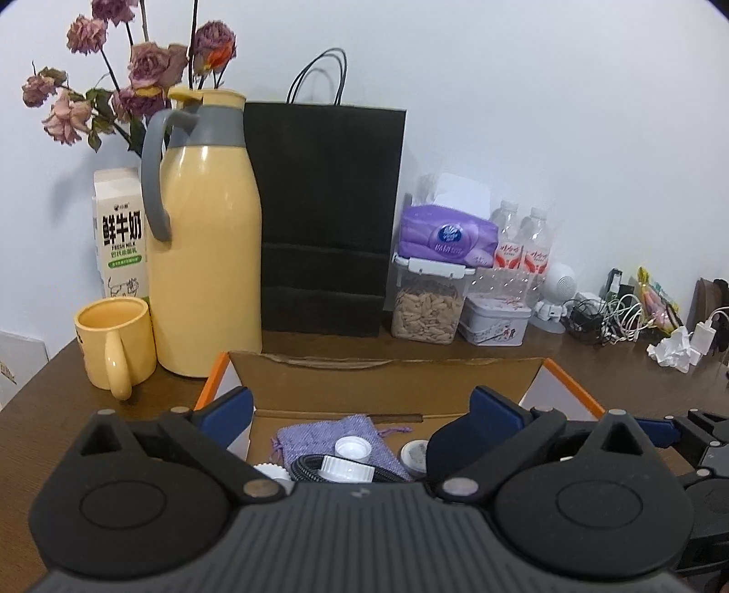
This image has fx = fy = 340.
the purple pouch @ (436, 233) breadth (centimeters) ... 7.4
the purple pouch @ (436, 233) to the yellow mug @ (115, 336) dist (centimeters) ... 40.5
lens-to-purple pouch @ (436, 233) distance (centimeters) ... 44.3
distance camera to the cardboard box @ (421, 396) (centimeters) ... 32.0
